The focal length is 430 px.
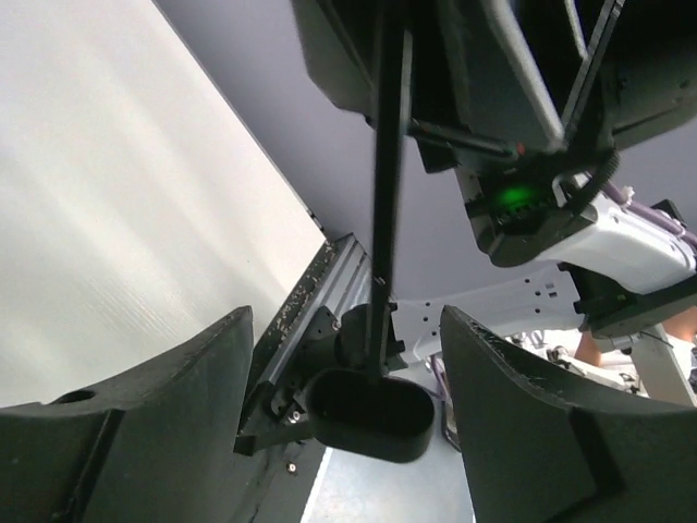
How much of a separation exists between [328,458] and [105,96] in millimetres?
499

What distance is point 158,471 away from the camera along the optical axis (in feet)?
0.265

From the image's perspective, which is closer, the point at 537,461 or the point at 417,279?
the point at 537,461

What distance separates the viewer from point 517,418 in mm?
83

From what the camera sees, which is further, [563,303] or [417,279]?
[417,279]

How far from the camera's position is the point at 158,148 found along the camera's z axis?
505 mm

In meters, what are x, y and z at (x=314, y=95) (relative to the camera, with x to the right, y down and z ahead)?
(-0.062, -0.274, 0.687)

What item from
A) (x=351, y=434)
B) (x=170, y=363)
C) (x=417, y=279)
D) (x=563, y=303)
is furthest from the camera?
(x=417, y=279)

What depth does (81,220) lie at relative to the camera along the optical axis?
1.291 feet

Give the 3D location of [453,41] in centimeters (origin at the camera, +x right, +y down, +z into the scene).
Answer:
(2.0, -4.4, 8.3)

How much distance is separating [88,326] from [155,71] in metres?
0.358

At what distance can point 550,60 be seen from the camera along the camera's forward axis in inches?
4.13

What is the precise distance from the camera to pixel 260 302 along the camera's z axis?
0.549 m

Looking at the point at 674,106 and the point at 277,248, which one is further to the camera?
the point at 277,248

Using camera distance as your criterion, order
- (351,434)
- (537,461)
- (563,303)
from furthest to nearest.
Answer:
(563,303) > (351,434) > (537,461)

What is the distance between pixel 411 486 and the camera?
64.9 centimetres

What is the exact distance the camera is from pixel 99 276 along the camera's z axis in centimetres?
38.8

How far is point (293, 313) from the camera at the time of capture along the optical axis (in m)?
0.598

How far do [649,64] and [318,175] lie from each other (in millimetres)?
615

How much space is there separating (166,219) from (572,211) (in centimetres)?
40.9

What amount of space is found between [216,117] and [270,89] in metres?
0.125

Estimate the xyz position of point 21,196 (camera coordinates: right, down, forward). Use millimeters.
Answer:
(-282, -58, 358)

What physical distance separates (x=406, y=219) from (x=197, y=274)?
0.406 m
